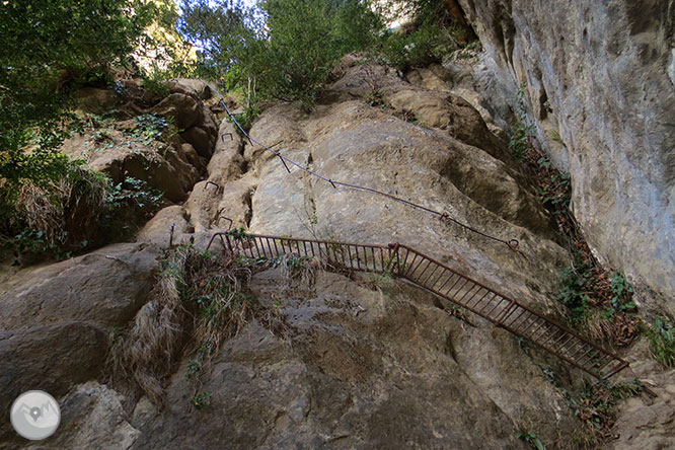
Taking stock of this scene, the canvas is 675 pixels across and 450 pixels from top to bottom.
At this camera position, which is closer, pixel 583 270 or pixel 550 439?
pixel 550 439

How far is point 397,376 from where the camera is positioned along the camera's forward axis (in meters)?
3.81

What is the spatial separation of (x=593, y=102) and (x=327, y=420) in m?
6.16

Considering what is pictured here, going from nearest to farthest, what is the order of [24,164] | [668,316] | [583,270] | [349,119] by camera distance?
[24,164] → [668,316] → [583,270] → [349,119]

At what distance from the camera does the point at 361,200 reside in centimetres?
635

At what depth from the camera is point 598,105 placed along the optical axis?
208 inches

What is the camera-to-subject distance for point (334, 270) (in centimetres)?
490

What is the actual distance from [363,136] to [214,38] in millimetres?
8734

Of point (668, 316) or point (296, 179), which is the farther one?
point (296, 179)

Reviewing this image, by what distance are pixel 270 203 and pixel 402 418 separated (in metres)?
5.02

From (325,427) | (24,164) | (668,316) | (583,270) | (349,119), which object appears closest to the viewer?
(325,427)

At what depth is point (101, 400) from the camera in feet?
10.1

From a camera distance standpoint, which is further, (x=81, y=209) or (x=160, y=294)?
(x=81, y=209)

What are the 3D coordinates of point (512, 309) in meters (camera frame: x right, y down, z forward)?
(2.57, 1.25, 4.89)

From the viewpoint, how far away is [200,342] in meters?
3.71

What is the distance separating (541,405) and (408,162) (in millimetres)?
4635

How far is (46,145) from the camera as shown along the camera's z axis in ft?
13.3

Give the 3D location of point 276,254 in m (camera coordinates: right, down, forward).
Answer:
(-0.96, 0.47, 5.21)

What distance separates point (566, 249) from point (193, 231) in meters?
7.52

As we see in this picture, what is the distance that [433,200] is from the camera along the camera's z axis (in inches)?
252

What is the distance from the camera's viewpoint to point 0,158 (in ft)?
12.1

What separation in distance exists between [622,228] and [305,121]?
25.0ft

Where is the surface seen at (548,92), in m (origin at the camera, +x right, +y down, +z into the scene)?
(4.58, -2.87, 7.21)
